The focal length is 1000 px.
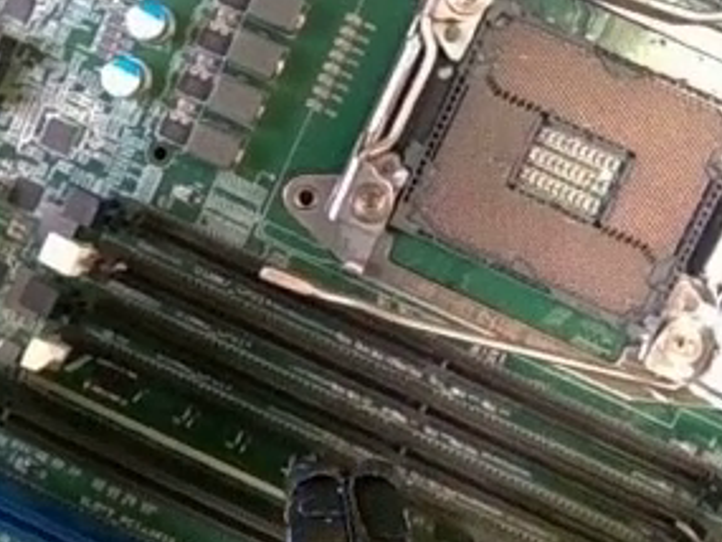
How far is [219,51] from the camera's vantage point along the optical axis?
0.670ft

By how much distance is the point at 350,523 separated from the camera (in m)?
0.139

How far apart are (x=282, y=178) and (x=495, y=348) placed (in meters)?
0.057

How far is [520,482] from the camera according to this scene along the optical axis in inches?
8.45

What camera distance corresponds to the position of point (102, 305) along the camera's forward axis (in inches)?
8.05

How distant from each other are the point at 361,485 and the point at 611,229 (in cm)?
8.7

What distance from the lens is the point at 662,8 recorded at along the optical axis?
202 mm

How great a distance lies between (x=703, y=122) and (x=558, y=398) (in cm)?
6.3

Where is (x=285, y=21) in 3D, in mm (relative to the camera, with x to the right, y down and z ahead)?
(-15, -50, 199)

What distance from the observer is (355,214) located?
0.204 m

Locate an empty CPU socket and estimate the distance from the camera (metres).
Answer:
(561, 160), 0.208 metres

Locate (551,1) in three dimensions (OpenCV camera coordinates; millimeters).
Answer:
(38, -55, 204)

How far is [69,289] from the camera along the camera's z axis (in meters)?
0.197

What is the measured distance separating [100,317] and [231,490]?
4.5 cm

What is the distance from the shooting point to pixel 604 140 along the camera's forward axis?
0.206 m
